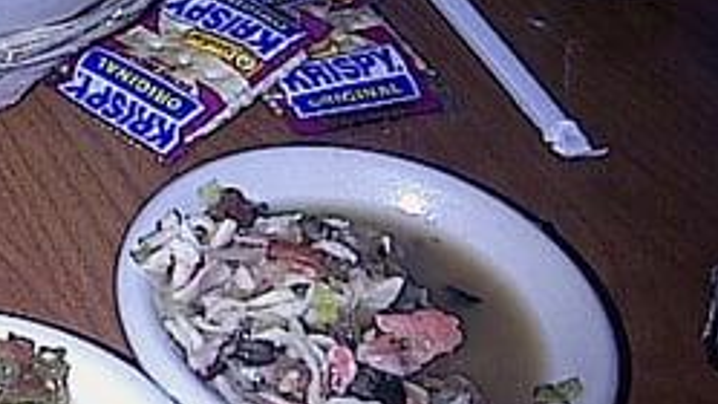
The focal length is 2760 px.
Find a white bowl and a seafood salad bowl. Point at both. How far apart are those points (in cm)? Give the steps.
White bowl: pixel (451, 226), depth ≈ 81.4 cm
Seafood salad bowl: pixel (370, 327), depth ≈ 77.3 cm
Offset in the image plane ≈ 4.1 cm
Depth offset = 81.4 − 77.3 = 4.1 cm
Straight-line distance = √(offset in the image plane² + depth offset²) = √(4.1² + 4.1²) = 5.8 cm
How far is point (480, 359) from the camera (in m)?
0.775
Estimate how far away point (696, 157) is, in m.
0.877
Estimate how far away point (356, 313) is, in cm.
77.6
